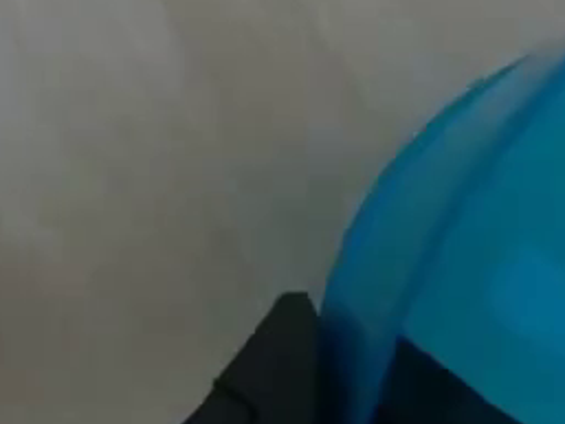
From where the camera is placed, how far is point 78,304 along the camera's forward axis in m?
0.133

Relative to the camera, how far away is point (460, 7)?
0.479ft

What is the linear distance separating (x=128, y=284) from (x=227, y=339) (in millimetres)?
22

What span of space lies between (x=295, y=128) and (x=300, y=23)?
20mm

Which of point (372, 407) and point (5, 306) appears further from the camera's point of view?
point (5, 306)

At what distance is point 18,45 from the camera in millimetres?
127

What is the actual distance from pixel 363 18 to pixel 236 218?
0.153 feet

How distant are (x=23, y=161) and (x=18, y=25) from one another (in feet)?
0.081

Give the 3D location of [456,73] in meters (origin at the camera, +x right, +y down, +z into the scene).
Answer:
(0.035, -0.028, 0.147)

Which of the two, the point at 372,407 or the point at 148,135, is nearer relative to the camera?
the point at 372,407

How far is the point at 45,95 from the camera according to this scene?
0.424 ft

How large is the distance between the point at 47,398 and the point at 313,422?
0.082 meters

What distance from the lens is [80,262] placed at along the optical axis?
0.436 ft

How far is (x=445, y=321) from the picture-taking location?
14.1 centimetres

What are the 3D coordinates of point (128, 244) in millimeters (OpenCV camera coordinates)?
(-29, 6, 135)

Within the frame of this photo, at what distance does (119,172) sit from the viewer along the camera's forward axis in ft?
0.437

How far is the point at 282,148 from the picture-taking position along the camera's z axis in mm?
140

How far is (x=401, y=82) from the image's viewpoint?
0.474ft

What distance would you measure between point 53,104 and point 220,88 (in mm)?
31

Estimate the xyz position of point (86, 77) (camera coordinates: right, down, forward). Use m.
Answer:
(-0.036, -0.025, 0.131)

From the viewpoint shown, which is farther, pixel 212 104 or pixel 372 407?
pixel 212 104
